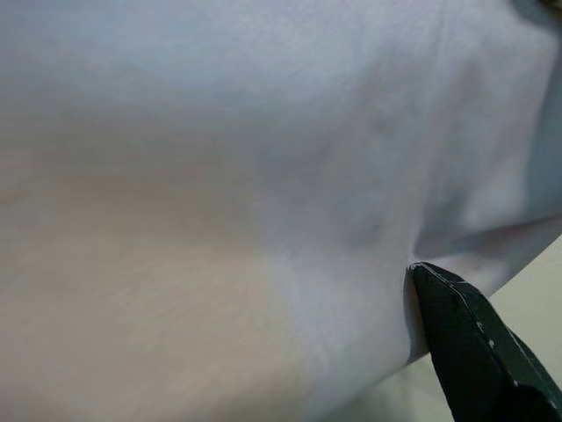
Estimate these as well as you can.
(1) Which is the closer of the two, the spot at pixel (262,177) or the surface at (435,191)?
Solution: the spot at pixel (262,177)
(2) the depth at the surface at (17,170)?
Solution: 7.1 cm
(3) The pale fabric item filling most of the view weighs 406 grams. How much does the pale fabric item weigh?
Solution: The pale fabric item weighs 406 grams.
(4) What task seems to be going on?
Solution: Handling a pale fabric item
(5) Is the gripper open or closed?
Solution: Can't tell from this view
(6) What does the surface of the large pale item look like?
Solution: Plain, with soft creases
